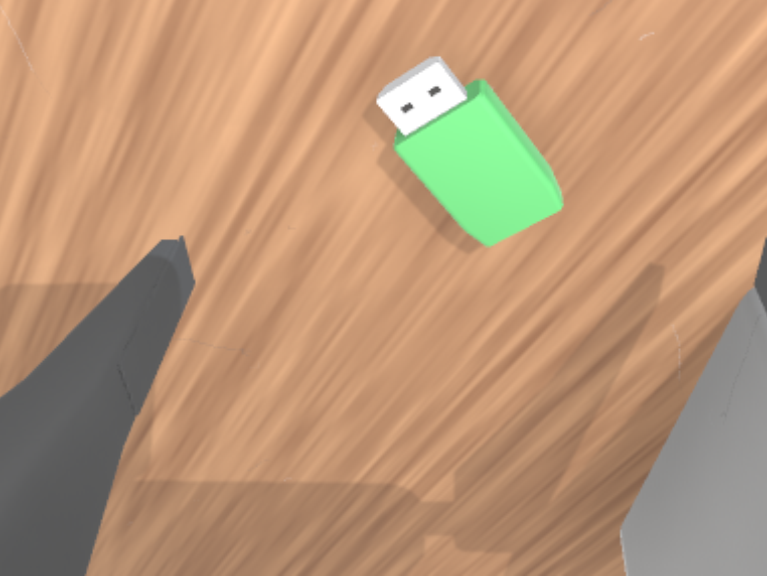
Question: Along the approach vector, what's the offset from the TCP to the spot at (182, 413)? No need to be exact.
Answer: approx. 3cm

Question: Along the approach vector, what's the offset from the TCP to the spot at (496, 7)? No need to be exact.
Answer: approx. 2cm

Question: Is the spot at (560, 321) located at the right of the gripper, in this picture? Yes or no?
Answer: yes

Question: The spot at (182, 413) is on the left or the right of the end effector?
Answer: left

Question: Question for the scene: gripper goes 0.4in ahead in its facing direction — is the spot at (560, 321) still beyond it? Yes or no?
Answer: yes

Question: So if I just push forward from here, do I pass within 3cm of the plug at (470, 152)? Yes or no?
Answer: yes

